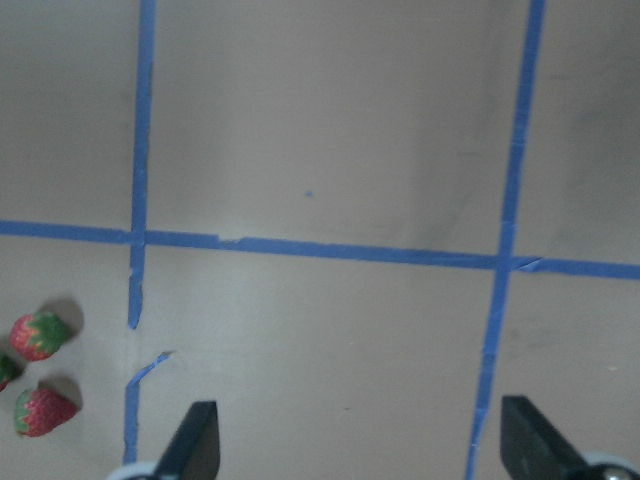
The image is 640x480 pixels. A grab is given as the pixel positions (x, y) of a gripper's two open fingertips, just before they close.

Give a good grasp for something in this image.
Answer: [[23, 372], [76, 433]]

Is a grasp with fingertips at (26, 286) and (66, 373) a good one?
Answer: Yes

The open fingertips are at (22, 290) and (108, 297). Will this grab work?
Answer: No

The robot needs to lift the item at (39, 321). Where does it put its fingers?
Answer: [[27, 296], [68, 364]]

